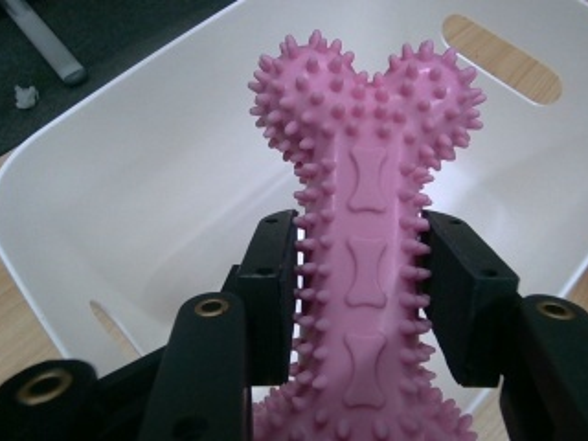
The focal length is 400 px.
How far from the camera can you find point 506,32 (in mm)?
212

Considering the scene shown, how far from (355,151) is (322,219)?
0.015m

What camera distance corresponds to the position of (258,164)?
0.289m

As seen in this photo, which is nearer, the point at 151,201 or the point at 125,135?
the point at 125,135

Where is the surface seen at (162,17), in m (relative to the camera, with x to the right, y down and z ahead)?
(-0.440, -0.684, 1.368)

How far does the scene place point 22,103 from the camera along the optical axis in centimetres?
120.1

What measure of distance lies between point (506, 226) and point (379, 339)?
0.820 ft

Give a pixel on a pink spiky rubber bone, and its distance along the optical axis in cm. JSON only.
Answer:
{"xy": [370, 166], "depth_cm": 7.8}

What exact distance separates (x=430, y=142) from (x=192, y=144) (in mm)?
172

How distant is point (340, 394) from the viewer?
69 millimetres

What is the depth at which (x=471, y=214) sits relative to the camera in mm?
290

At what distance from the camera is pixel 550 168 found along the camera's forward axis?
240 millimetres

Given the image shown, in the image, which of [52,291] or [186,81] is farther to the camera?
[186,81]

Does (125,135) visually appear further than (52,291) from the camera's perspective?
Yes

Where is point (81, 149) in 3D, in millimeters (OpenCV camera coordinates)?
(-91, -30, 177)

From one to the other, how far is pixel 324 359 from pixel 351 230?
2.4cm

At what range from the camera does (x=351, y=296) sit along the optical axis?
7.3 centimetres

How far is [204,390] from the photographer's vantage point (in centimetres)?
5.0
